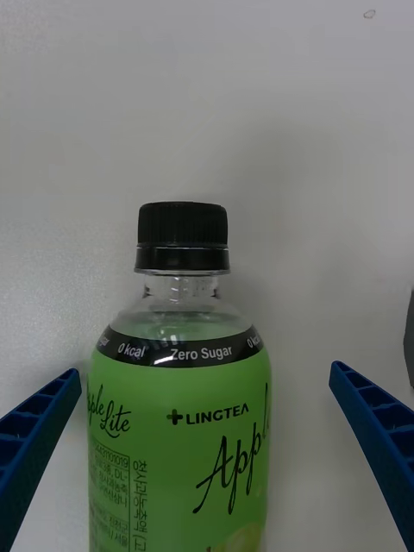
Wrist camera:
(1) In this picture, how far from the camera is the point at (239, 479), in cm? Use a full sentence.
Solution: The estimated depth of the point at (239, 479) from the camera is 9.6 centimeters.
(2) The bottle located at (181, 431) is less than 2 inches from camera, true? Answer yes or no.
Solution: No.
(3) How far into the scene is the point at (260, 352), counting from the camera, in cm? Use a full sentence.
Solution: The depth of the point at (260, 352) is 10.8 centimeters.
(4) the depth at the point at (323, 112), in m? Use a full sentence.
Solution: Relative to the camera, the point at (323, 112) sits at a depth of 0.157 meters.
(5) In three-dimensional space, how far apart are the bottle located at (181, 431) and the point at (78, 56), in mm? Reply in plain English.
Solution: Straight-line distance, the bottle located at (181, 431) to the point at (78, 56): 146 millimeters.
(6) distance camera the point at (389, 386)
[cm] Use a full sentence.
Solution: The camera sees the point at (389, 386) at a depth of 17.5 centimeters.
